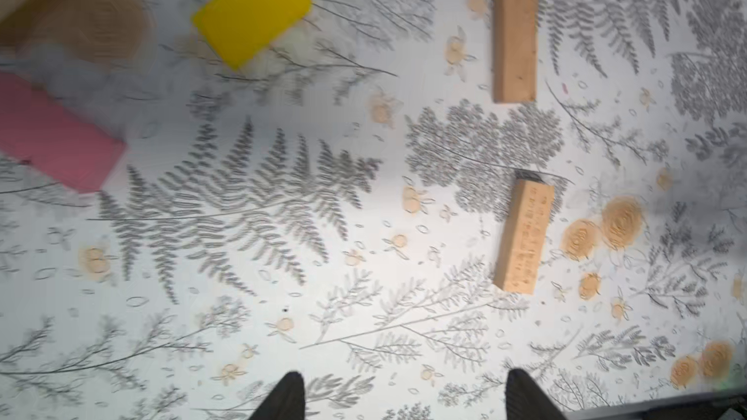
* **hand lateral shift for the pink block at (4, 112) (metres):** left 0.18
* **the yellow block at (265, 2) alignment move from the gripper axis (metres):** left 0.07 and up 0.09
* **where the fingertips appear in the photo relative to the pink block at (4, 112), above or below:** below
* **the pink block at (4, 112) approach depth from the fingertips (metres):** 0.09
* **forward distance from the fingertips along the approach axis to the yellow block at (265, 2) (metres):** 0.14
